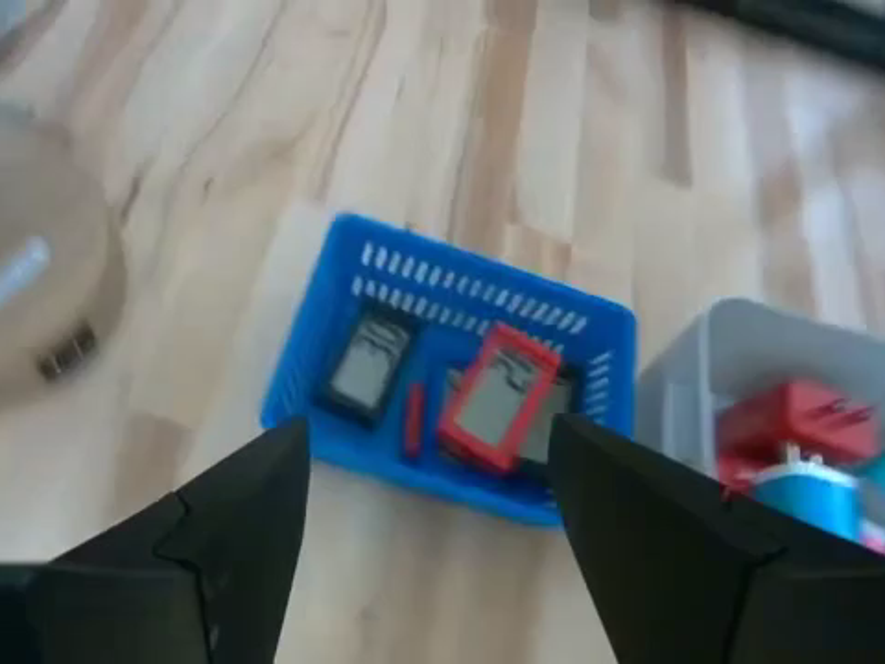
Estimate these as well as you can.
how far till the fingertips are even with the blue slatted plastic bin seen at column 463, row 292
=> 195 millimetres
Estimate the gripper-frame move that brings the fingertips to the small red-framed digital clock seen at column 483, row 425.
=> 33 millimetres right, then 70 millimetres down, then 138 millimetres forward
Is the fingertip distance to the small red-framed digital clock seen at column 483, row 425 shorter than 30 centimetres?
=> yes
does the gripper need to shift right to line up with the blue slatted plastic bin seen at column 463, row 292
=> yes
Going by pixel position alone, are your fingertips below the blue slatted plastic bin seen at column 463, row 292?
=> yes
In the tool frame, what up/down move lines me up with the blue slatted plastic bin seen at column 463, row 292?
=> 26 millimetres down
